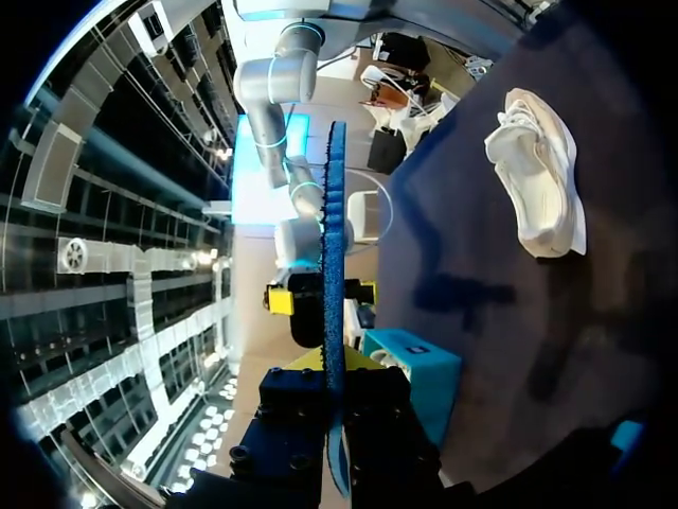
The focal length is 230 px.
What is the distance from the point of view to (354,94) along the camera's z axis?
2.210 meters

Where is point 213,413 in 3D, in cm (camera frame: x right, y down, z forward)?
(-352.4, 437.1, 456.0)

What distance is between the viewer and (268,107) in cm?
40.8

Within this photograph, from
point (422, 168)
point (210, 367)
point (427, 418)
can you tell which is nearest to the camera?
point (427, 418)

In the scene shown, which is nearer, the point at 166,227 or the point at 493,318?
the point at 493,318

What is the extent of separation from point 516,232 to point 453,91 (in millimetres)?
1942

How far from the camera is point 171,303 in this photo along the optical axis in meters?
4.383

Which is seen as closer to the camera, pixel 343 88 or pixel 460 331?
pixel 460 331

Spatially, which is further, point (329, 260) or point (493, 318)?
point (493, 318)

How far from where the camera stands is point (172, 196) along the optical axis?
433.9cm

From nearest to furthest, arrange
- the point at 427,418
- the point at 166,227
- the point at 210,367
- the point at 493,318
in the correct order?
the point at 493,318 < the point at 427,418 < the point at 166,227 < the point at 210,367

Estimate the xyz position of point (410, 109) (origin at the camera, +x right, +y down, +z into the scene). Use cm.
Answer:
(58.6, -119.4, 142.8)

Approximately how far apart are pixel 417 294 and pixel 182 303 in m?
6.150

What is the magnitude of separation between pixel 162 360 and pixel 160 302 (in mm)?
1394

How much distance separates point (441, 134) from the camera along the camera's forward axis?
529 mm

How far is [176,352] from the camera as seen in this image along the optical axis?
4.246 m

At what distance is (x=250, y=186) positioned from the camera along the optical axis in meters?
1.781

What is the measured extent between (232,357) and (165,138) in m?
6.617

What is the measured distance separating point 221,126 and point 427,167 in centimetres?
729.2

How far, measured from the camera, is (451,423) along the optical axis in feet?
1.255

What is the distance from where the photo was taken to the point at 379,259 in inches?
41.93

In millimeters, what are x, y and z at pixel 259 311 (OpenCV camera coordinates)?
(-911, 602, 2466)

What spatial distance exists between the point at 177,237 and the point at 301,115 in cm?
504.7
